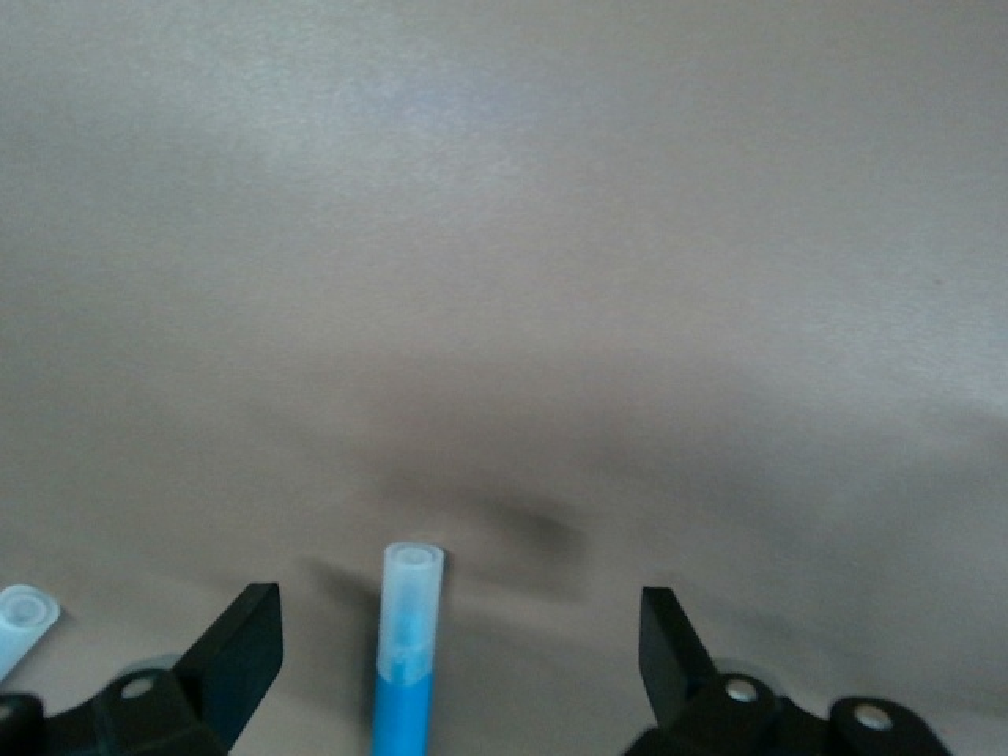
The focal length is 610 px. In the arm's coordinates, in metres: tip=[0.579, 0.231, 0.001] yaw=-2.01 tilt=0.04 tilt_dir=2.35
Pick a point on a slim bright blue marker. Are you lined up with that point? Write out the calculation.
Slim bright blue marker: pixel (407, 646)
Where the gripper would land: (469, 589)
Error right in the picture ≈ -0.018 m
Error up in the picture ≈ -0.014 m
Picture right, in the arm's axes = (cos(yaw), sin(yaw)) = (cos(-2.01), sin(-2.01)) = (-0.425, -0.905)
Picture up, in the arm's axes = (-sin(yaw), cos(yaw)) = (0.905, -0.425)
Move = error right · picture right + error up · picture up = -0.018 · (-0.425, -0.905) + (-0.014) · (0.905, -0.425) = (-0.005, 0.022) m
New position = tip + move = (0.579, 0.231) + (-0.005, 0.022) = (0.574, 0.253) m
Distance to move = √((-0.005)² + 0.022²) = 0.023 m
Lined up (within 0.02 m)? 0.023 ≥ 0.02, so no
